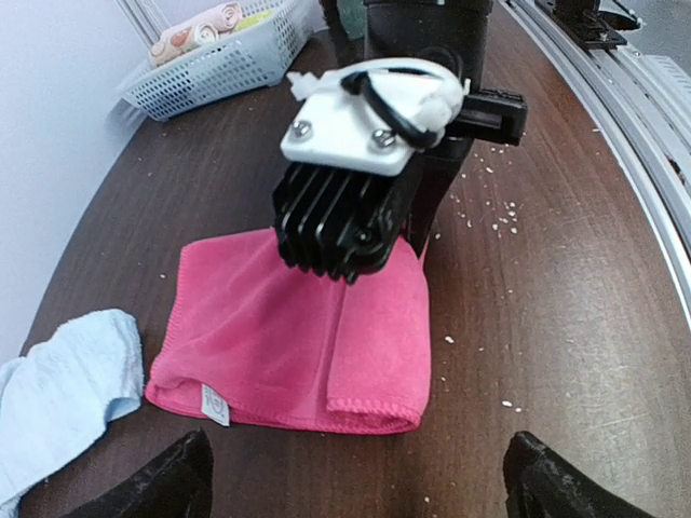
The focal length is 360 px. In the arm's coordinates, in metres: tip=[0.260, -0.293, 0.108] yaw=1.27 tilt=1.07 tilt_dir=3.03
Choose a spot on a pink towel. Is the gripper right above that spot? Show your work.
Pink towel: pixel (303, 351)
Spot straight below the gripper: (419, 472)
Offset right in the image ≈ -0.061 m
Offset up in the image ≈ 0.070 m
Image right, in the arm's axes = (cos(yaw), sin(yaw)) = (cos(1.27), sin(1.27)) = (0.296, 0.955)
Image up, in the arm's axes = (-sin(yaw), cos(yaw)) = (-0.955, 0.296)
Move = offset right × image right + offset up × image up = -0.061 × (0.296, 0.955) + 0.070 × (-0.955, 0.296) = (-0.085, -0.038) m
Goal = tip + move = (0.260, -0.293) + (-0.085, -0.038) = (0.175, -0.331) m
Length of the move = √((-0.085)² + (-0.038)²) = 0.093 m
Lined up (within 0.02 m)? 0.093 ≥ 0.02, so no
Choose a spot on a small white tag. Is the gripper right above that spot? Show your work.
Small white tag: pixel (214, 407)
Spot straight below the gripper: (419, 472)
Offset right in the image ≈ -0.117 m
Offset up in the image ≈ 0.035 m
Image right, in the arm's axes = (cos(yaw), sin(yaw)) = (cos(1.27), sin(1.27)) = (0.296, 0.955)
Image up, in the arm's axes = (-sin(yaw), cos(yaw)) = (-0.955, 0.296)
Move = offset right × image right + offset up × image up = -0.117 × (0.296, 0.955) + 0.035 × (-0.955, 0.296) = (-0.068, -0.101) m
Goal = tip + move = (0.260, -0.293) + (-0.068, -0.101) = (0.192, -0.394) m
Length of the move = √((-0.068)² + (-0.101)²) = 0.122 m
Lined up (within 0.02 m)? 0.122 ≥ 0.02, so no
